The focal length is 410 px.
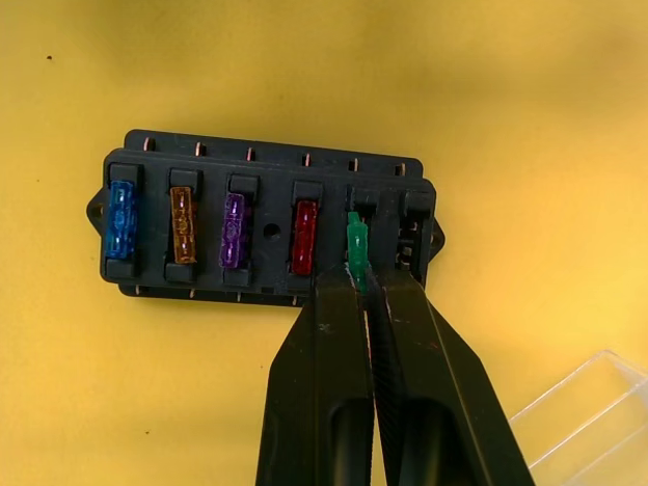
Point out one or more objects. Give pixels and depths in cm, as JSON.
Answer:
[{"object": "green fuse", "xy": [354, 248], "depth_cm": 10.6}]

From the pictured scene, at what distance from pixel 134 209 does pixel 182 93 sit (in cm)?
4.5

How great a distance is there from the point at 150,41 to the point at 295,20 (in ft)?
0.15

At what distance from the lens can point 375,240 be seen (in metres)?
0.11

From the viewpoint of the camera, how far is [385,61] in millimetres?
135

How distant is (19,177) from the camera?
127 millimetres

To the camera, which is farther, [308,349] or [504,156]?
[504,156]

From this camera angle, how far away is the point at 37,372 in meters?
0.14

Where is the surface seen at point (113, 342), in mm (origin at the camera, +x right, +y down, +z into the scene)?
(-71, 33, 136)

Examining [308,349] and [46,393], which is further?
[46,393]

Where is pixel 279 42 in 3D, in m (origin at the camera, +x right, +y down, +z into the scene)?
(-0.014, -0.066, 0.131)

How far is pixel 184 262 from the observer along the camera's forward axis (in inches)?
4.30

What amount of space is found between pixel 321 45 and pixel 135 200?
0.08 metres

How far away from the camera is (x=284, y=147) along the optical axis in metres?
0.12

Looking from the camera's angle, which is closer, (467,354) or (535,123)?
(467,354)

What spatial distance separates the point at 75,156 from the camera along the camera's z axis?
128 millimetres

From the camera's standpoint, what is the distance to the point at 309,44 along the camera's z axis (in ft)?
0.43
